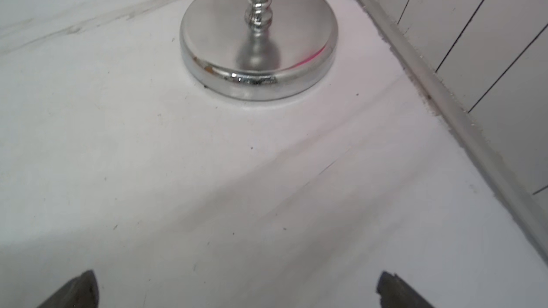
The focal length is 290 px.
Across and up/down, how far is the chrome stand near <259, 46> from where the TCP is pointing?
Right: 0.019 metres / up: 0.033 metres.

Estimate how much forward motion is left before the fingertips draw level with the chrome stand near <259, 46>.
0.191 metres.

